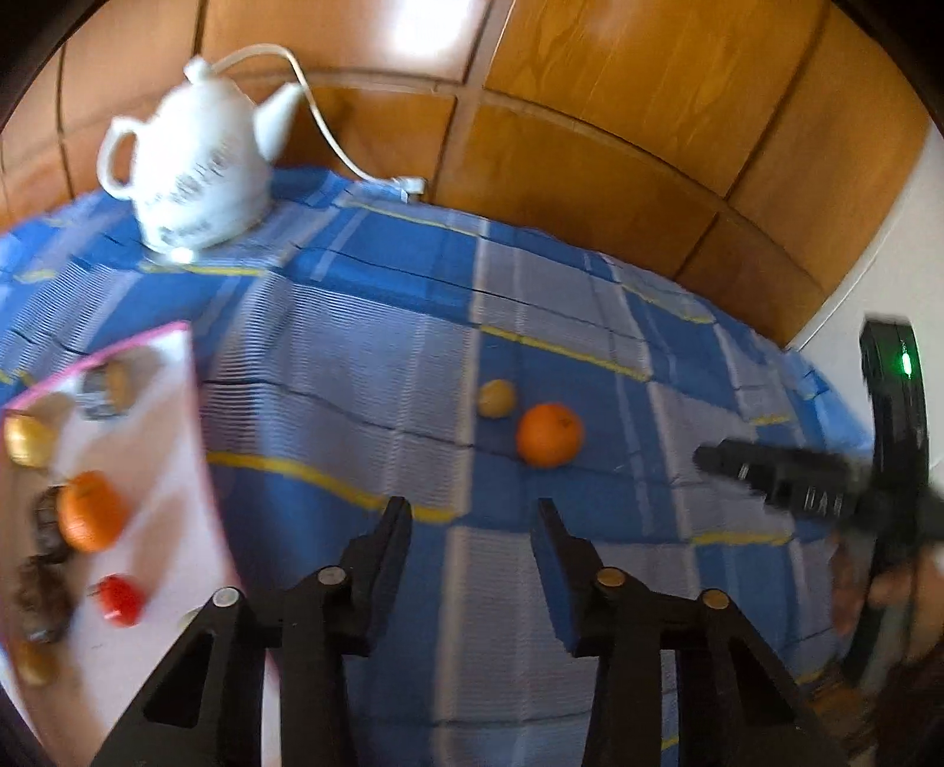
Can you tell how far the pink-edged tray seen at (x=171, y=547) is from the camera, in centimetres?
about 12.8 centimetres
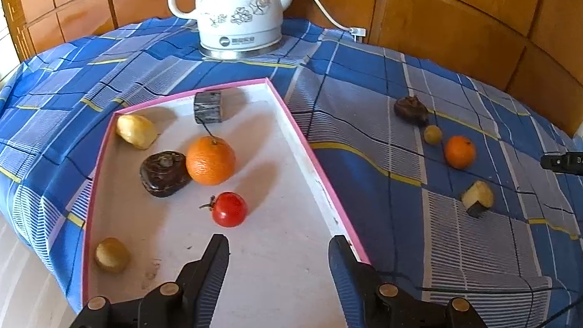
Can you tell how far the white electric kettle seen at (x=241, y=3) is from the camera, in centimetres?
about 31.8 centimetres
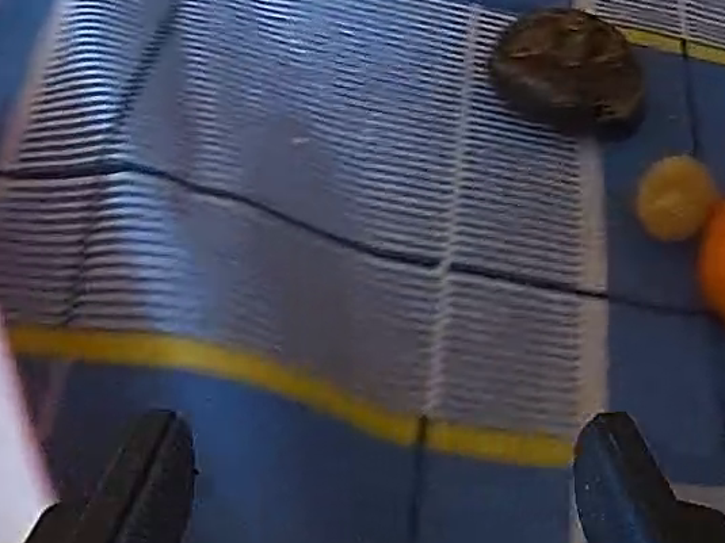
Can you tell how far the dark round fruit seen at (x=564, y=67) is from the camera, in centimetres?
about 24.1 centimetres
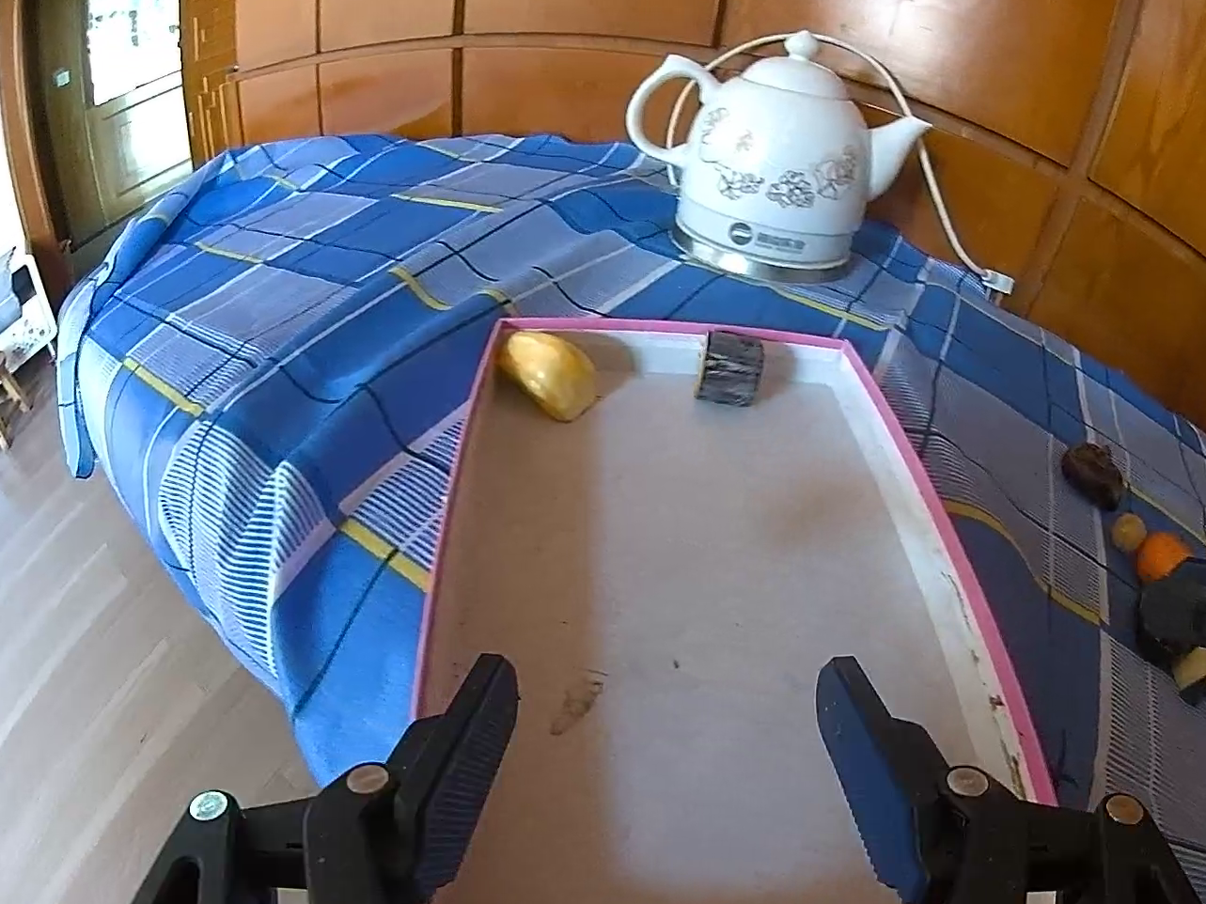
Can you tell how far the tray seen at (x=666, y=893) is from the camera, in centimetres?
about 14.1 centimetres
